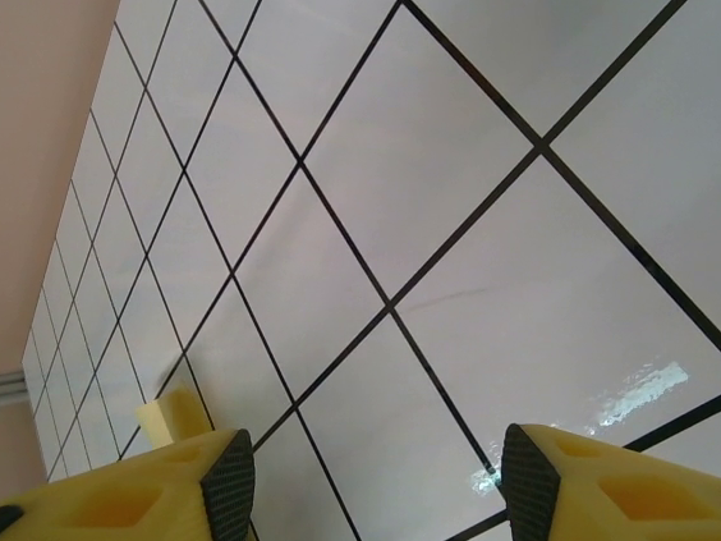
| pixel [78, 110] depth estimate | 20.8 inches |
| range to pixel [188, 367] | 15.5 inches |
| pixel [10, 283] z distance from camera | 27.1 inches |
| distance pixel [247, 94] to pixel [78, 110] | 12.4 inches |
